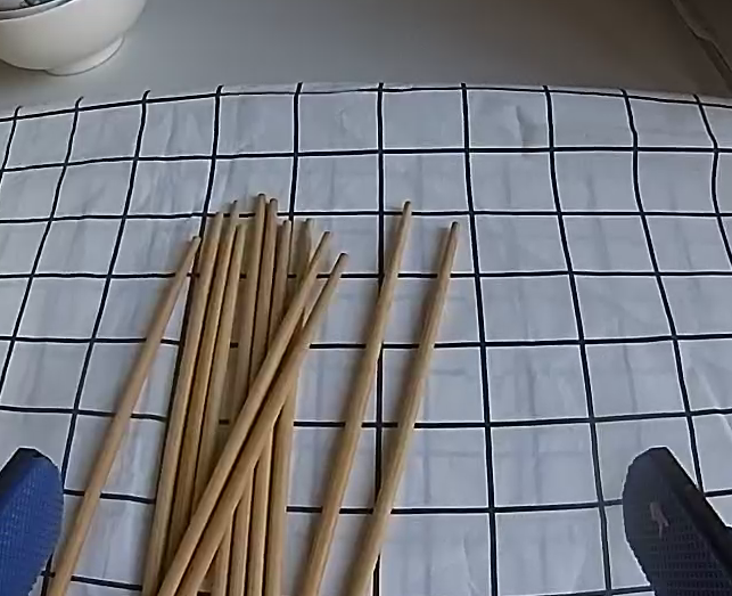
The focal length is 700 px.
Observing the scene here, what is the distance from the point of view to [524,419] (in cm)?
30.1

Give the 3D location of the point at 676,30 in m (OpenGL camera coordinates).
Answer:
(0.231, 0.196, -0.455)

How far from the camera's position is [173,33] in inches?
18.43

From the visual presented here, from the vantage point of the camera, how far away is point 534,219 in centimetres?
36.0

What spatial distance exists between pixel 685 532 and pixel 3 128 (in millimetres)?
446

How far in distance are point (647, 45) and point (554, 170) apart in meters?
0.161

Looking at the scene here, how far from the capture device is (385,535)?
0.275 m

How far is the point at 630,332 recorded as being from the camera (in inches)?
12.64

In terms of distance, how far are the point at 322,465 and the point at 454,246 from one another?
0.127 m

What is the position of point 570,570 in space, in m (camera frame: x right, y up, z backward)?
(0.084, -0.111, -0.264)

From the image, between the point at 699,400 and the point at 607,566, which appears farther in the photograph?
the point at 699,400

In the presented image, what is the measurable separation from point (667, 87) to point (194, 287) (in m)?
0.326

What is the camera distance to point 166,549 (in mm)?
272

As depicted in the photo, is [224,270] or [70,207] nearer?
[224,270]

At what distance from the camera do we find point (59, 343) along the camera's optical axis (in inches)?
12.98

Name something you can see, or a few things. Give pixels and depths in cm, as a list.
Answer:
- dark grid (523, 301): 33.4 cm

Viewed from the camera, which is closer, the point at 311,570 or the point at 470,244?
the point at 311,570

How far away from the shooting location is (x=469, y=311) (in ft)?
1.092
